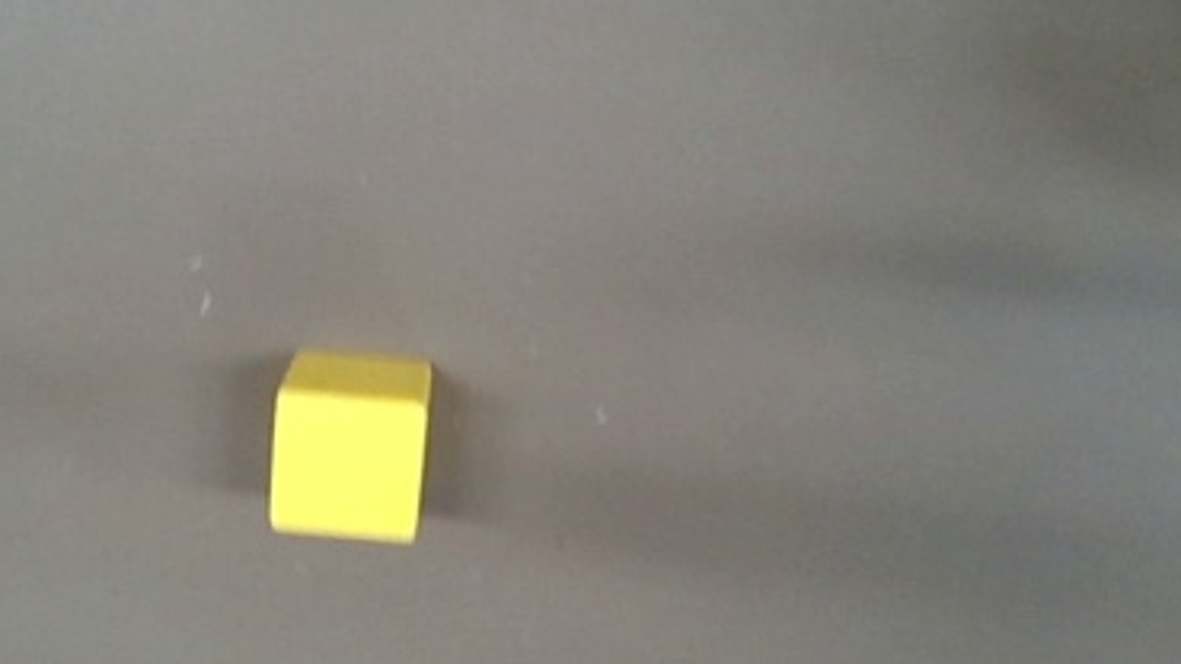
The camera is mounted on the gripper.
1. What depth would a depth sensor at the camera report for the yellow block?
41.0 centimeters
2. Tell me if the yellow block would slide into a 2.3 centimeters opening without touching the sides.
no
